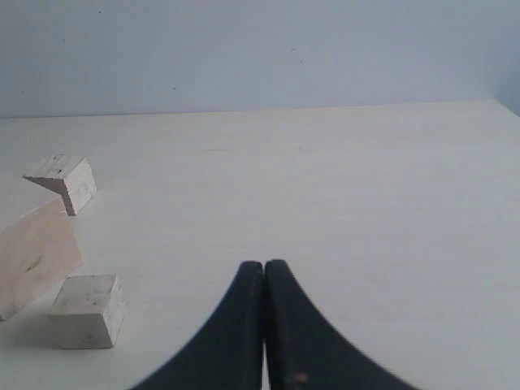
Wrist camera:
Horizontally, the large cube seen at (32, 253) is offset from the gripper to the left.
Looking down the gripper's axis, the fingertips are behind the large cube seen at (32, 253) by 19cm.
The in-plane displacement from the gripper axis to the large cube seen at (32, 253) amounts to 19cm left and 10cm down.
